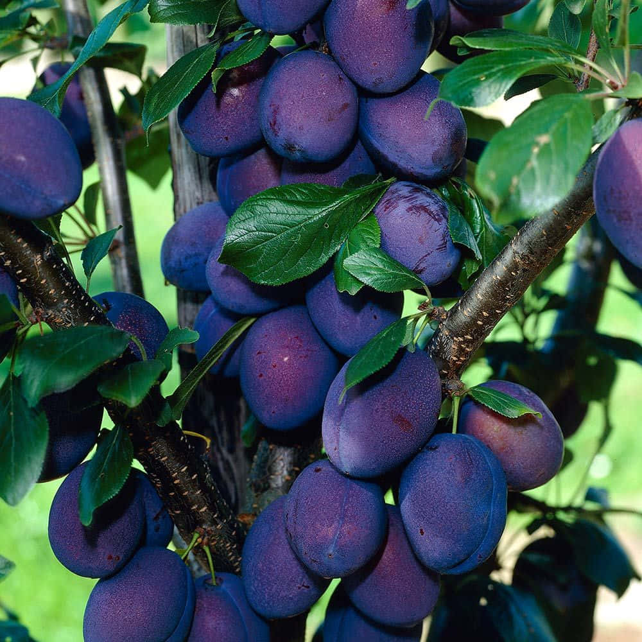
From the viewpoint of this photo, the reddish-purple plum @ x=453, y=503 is 0.427 m away.
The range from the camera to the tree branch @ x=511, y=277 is 0.416 m.
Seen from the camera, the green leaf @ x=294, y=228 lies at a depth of 0.449 m.
